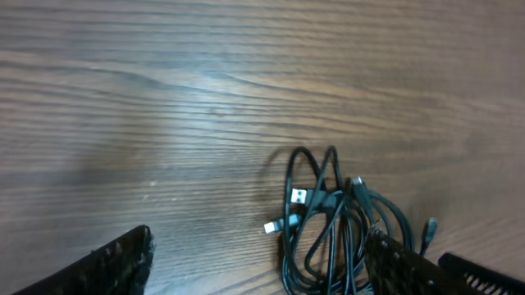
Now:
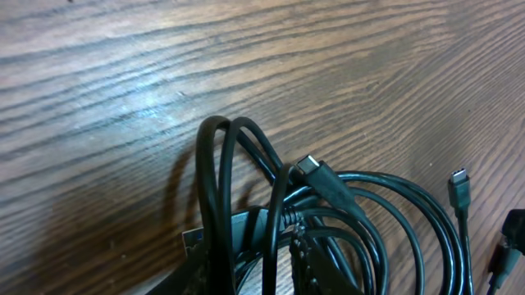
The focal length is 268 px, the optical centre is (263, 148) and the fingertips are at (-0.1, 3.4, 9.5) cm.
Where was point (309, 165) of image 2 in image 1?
[357, 181]
